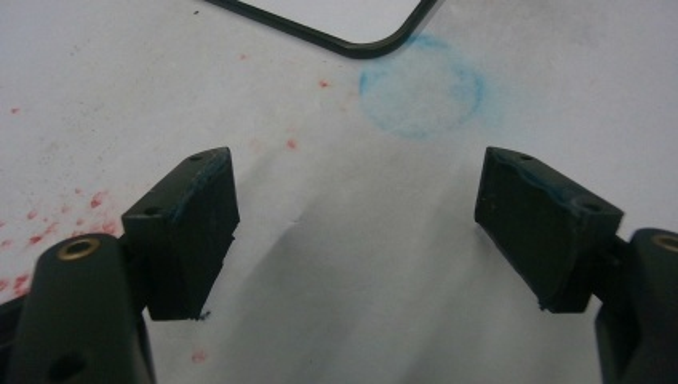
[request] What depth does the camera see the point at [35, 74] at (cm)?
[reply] Depth: 16.7cm.
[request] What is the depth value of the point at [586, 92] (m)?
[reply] The camera is 0.119m from the point at [586, 92].
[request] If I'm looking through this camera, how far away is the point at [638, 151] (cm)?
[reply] Somewhere near 10.7cm.
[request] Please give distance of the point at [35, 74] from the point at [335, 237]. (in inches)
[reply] Close to 6.8in.
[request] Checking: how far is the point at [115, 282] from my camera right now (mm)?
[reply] The depth is 61mm.
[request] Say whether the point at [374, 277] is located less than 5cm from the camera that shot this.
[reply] No
